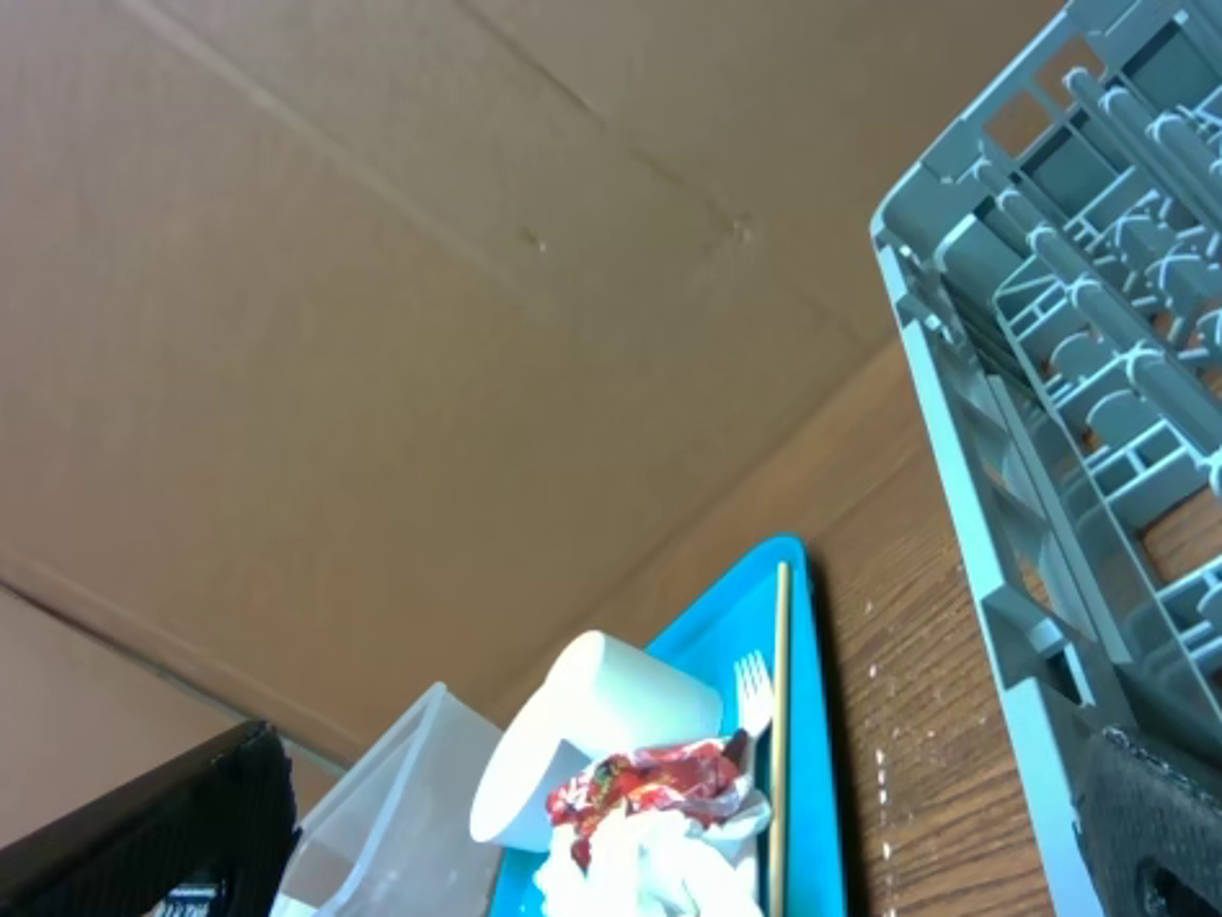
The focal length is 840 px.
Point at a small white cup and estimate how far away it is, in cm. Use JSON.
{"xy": [636, 706], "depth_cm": 45.5}
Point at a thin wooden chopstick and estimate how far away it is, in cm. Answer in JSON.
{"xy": [781, 616], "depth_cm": 46.3}
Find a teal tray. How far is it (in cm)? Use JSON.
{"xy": [724, 628], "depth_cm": 53.7}
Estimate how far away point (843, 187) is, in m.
0.553
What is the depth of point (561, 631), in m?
0.790
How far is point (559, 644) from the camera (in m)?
0.799
